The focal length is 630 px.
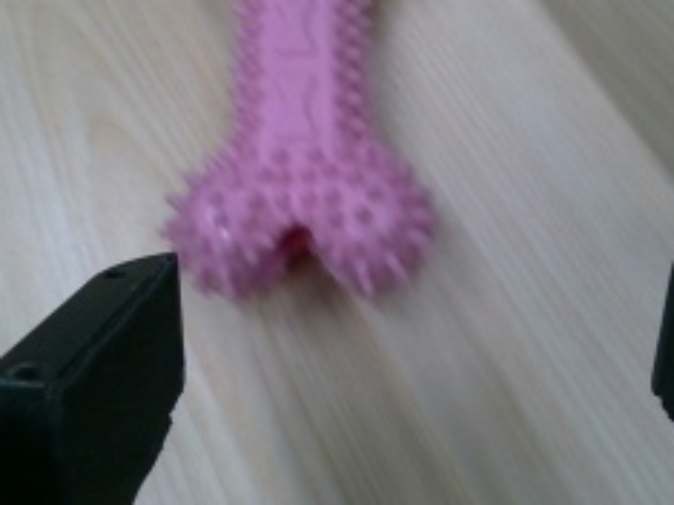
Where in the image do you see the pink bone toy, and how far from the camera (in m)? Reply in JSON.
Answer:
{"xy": [305, 98], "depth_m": 0.136}

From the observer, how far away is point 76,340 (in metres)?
0.07

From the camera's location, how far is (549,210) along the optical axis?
15.5 centimetres

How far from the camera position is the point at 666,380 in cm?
9.0

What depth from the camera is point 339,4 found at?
0.15 m

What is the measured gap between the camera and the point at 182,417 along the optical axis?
0.15m

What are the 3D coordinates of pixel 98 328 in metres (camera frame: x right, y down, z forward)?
(-0.027, 0.009, 0.073)

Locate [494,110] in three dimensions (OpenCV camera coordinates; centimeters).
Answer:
(4.2, -3.8, 16.3)

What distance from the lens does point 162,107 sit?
0.17 m

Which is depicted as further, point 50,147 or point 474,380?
point 50,147

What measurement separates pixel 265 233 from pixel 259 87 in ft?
0.11

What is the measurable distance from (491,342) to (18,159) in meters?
0.13

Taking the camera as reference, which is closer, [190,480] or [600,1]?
[190,480]

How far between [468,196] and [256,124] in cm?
5.7

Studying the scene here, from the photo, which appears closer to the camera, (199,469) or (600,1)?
(199,469)

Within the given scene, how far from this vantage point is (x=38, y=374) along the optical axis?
0.211 ft

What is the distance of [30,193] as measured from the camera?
0.545ft

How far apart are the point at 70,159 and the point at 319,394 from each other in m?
0.09
